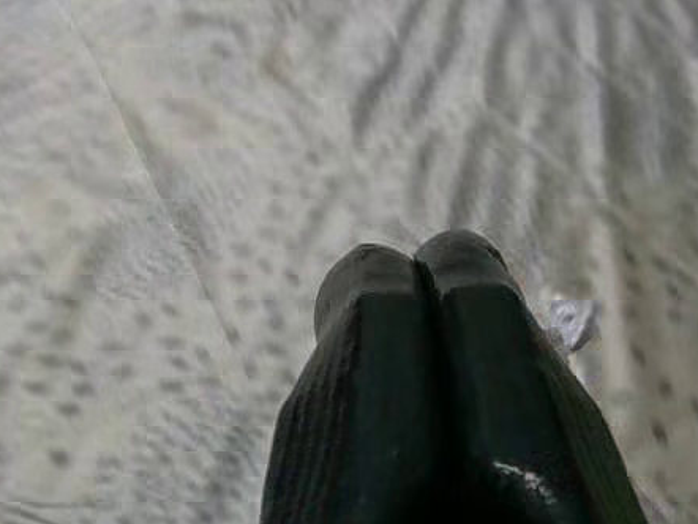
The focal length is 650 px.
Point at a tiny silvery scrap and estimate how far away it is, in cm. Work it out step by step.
Location: (570, 321)
Edges: (549, 323), (596, 330)
Span in pixels = √((596 - 549)² + (330 - 323)²) = 48 px
True span ≈ 1.9 cm
Depth = focal length · true span / span in pixels = 650 · 1.9 / 48 = 25.7 cm
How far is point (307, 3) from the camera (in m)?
0.478
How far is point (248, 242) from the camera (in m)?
0.294
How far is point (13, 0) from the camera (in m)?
0.473
